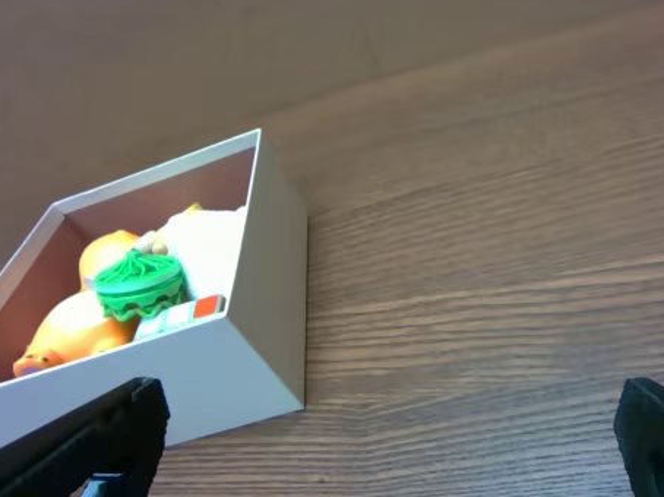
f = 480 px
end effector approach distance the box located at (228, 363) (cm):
12.1
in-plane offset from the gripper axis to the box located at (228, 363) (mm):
left: 81, then down: 92
